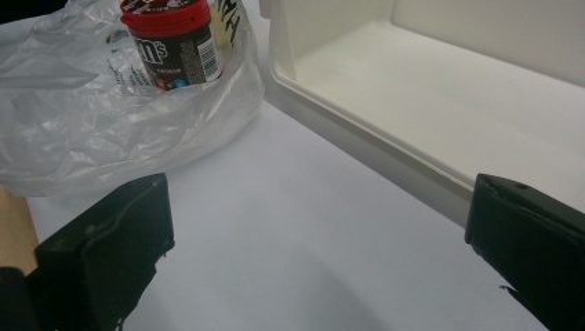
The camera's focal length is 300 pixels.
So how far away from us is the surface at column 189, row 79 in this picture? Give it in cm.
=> Its depth is about 24.7 centimeters.
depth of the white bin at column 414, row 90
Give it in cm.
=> It's 25.9 centimeters away.
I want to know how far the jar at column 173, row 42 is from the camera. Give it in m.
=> The depth is 0.222 meters.
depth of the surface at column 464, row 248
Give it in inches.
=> I'd say 6.4 inches.
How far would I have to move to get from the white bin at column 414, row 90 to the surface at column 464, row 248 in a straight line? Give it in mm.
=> Roughly 148 millimeters in a straight line.
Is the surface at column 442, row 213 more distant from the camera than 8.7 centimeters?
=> Yes
